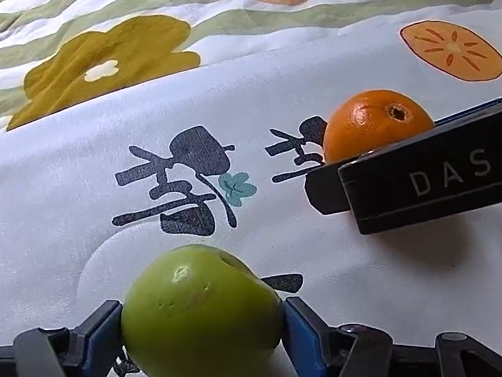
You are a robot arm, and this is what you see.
For the green apple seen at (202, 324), the stationary target, which direction must the orange seen at (373, 118) be moved horizontally in the image?
=> left
With respect to the camera, is the orange seen at (373, 118) moved farther or closer when it's brought to the green apple?
=> closer
Is the green apple narrow enough to fit in the gripper, which opens to 3 cm? Yes or no?
=> No
Which way, up or down in the image, would the orange seen at (373, 118) have to slide to end up at the green apple?
=> down
